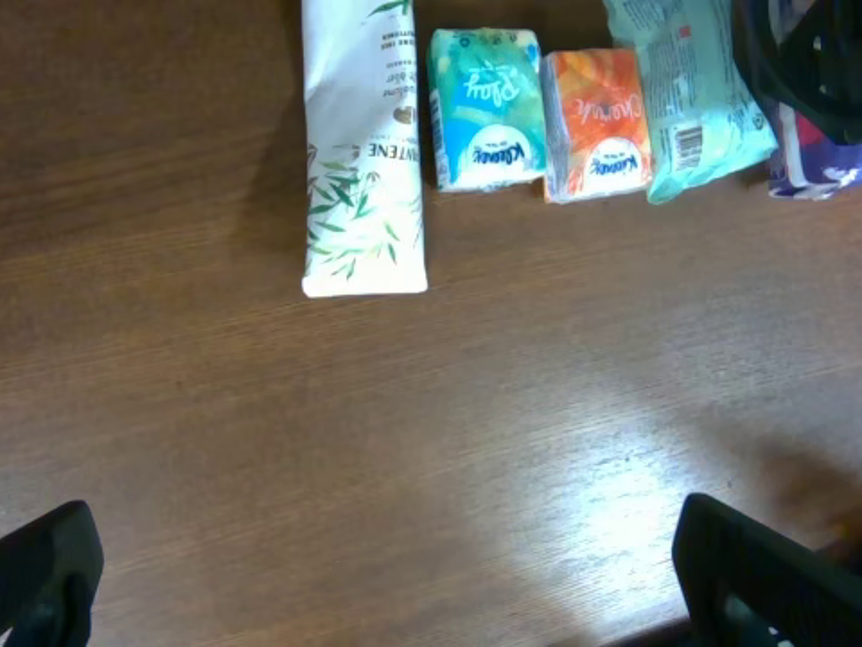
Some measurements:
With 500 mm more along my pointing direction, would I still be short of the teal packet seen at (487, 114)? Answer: No.
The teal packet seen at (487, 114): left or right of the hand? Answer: Right.
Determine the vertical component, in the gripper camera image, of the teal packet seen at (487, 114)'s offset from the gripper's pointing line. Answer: 40 mm up.
